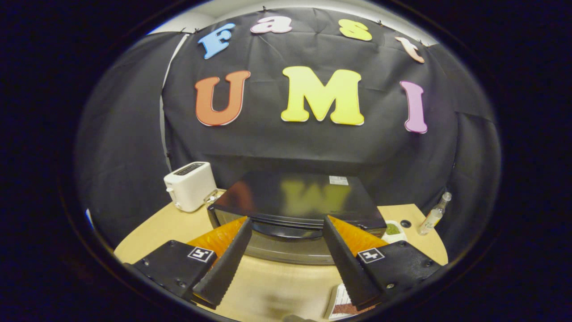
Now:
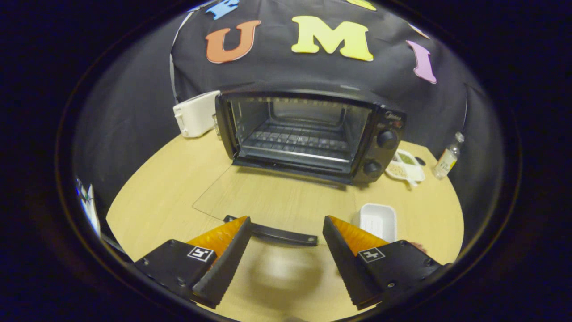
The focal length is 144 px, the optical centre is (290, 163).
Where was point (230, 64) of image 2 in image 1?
[219, 128]
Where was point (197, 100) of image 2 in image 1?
[187, 176]
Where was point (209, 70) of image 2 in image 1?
[199, 132]
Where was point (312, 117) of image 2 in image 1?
hidden
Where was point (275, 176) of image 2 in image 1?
[267, 264]
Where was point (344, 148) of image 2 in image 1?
hidden
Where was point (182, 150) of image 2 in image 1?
[178, 222]
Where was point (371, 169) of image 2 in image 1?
hidden
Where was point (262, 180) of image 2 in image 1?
[257, 267]
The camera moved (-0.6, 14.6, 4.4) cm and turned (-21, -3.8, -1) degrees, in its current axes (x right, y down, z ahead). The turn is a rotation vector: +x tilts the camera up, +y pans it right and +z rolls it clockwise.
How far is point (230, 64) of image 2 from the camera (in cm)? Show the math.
In image 1: (219, 128)
Lens distortion: too large to triangulate
Depth ≈ 46.8 cm
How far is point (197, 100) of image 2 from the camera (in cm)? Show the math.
In image 1: (187, 176)
Lens distortion: too large to triangulate
Depth ≈ 37.9 cm
